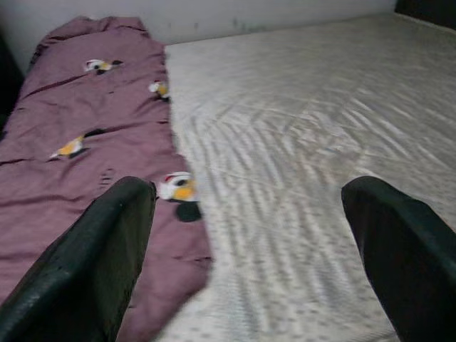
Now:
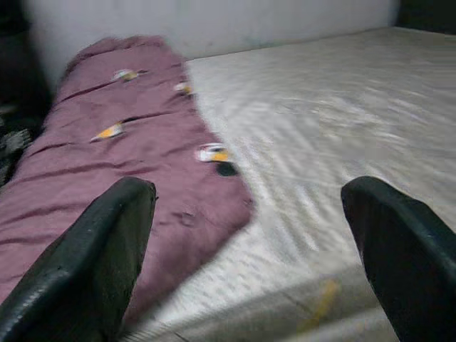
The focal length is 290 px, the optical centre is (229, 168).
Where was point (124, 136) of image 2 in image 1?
[85, 156]
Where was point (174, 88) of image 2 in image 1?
[148, 89]
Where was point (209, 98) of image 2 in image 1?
[184, 102]
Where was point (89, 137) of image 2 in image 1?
[48, 153]
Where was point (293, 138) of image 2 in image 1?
[265, 168]
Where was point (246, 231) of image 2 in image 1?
[198, 299]
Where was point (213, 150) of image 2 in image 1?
[177, 183]
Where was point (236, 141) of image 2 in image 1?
[204, 168]
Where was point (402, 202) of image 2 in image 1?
on the gripper
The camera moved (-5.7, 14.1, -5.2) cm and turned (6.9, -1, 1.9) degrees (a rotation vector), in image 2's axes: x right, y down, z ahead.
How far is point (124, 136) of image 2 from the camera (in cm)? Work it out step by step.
Match in image 1: (85, 156)
Lens distortion: small
With the camera's turn undone = (85, 156) rotated by (-6.9, 1, -1.9) degrees = (91, 196)
Disparity in y = 196 − 136 = 60 px
Pixels from centre = 196 − 168 = 28 px
Depth = (focal length × move down − pixels from centre × move ahead) ÷ disparity = (290 × 14.1 − 28 × (-5.2)) ÷ 60 = (4089 − (-145.6)) ÷ 60 = 4234.6 ÷ 60 = 70.6 cm
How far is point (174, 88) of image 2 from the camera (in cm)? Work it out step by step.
Match in image 1: (148, 89)
Lens distortion: small
With the camera's turn undone = (148, 89) rotated by (-6.9, 1, -1.9) degrees = (153, 128)
Disparity in y = 128 − 88 = 40 px
Pixels from centre = 128 − 168 = -40 px
Depth = (focal length × move down − pixels from centre × move ahead) ÷ disparity = (290 × 14.1 − (-40) × (-5.2)) ÷ 40 = (4089 − 208) ÷ 40 = 3881 ÷ 40 = 97.0 cm
